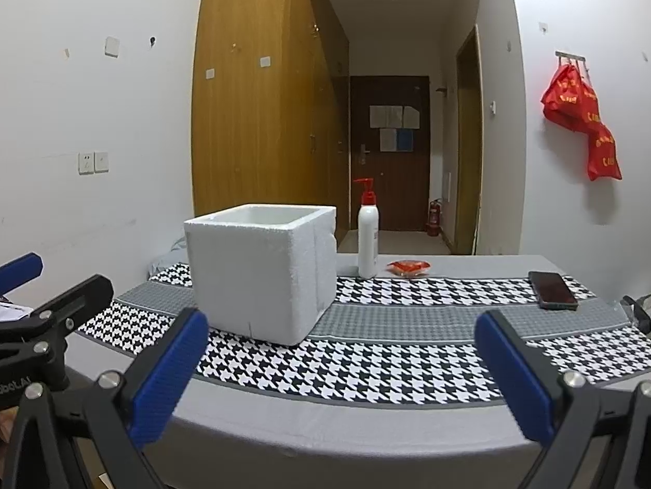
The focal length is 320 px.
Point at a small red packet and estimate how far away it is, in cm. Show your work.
Location: (405, 267)
Endpoints: (388, 268), (428, 268)
Size in pixels = 428 - 388 = 40 px
Actual size ≈ 8.8 cm
Depth = focal length * actual size / size in pixels = 320 * 8.8 / 40 = 70.4 cm
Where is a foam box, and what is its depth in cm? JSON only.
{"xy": [263, 269], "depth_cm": 38.3}
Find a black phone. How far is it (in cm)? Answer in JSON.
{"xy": [552, 291], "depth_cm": 49.4}
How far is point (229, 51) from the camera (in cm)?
161.0
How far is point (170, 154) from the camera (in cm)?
155.7
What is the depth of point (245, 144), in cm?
170.2
